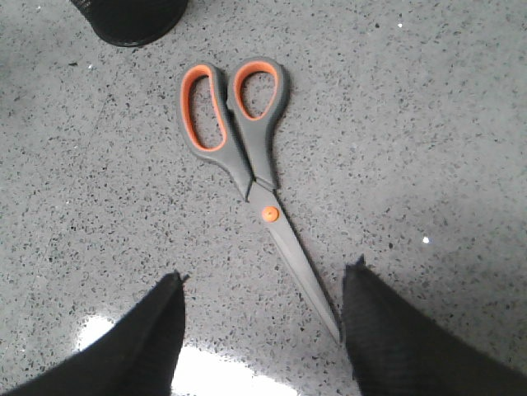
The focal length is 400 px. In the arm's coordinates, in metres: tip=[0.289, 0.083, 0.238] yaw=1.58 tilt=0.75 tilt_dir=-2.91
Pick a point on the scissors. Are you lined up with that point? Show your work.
Scissors: at (246, 139)
Spot straight below the gripper: (312, 320)
Gap right in the picture ≈ -0.033 m
Gap up in the picture ≈ 0.110 m
Picture right, in the arm's axes = (cos(yaw), sin(yaw)) = (cos(1.58), sin(1.58)) = (-0.009, 1.000)
Picture up, in the arm's axes = (-sin(yaw), cos(yaw)) = (-1.000, -0.009)
Move = gap right * picture right + gap up * picture up = -0.033 * (-0.009, 1.000) + 0.110 * (-1.000, -0.009) = (-0.110, -0.034) m
Target = tip + move = (0.289, 0.083) + (-0.110, -0.034) = (0.179, 0.049) m
Length of the move = sqrt((-0.110)^2 + (-0.034)^2) = 0.115 m
Lined up (within 0.02 m)? 0.115 >= 0.02, so no
